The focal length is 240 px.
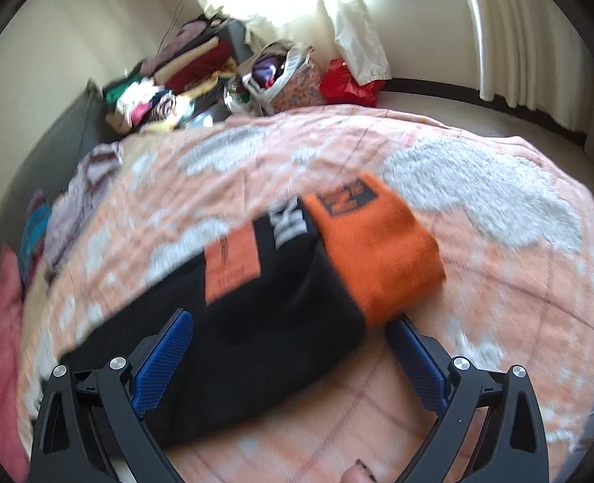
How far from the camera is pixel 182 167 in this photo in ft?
0.89

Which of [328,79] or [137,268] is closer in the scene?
[137,268]

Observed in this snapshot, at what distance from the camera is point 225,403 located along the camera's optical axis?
0.288ft

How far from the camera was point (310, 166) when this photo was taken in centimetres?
17.2

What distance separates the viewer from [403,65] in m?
0.92

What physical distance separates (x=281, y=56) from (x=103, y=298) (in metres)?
1.33

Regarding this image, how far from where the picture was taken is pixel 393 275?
0.294ft

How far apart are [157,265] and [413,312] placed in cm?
18.7

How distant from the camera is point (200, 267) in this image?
0.14 metres

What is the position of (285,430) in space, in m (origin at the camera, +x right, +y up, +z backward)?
(-0.004, -0.079, -0.078)

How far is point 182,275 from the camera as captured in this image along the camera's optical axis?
14.7 centimetres

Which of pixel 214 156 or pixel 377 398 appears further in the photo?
pixel 214 156

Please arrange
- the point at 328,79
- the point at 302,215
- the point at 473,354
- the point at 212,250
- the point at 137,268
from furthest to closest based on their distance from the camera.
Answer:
the point at 328,79 > the point at 137,268 > the point at 212,250 > the point at 302,215 > the point at 473,354

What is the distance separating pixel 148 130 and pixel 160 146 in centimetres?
99.5

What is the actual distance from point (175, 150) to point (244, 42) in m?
1.45

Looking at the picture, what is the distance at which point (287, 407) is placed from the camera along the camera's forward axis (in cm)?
8.6

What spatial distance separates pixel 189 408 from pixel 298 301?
80 mm

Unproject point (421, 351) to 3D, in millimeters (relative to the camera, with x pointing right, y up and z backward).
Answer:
(45, -39, -72)

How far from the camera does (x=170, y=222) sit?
0.20 m

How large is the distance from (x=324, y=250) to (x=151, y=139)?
0.74m

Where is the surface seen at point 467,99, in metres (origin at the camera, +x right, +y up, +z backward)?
(0.849, 0.708, -0.804)

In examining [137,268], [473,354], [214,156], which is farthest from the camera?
[214,156]

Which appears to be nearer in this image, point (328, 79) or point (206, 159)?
point (206, 159)
